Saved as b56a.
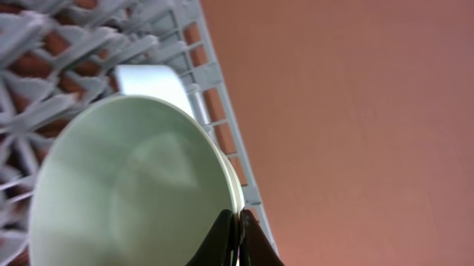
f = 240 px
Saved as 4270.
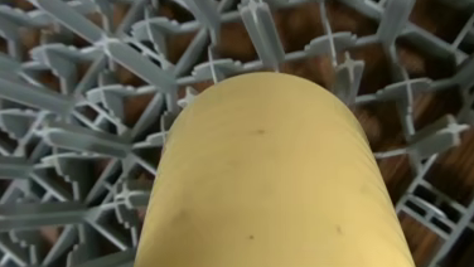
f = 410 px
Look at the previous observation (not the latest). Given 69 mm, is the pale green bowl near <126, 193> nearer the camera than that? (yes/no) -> No.
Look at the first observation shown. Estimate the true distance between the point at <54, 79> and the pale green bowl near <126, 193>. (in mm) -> 162
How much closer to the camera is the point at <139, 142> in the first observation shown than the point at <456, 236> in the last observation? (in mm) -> 72
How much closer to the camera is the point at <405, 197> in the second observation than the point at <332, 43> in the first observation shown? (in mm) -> 176
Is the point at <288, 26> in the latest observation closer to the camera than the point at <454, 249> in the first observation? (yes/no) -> Yes.
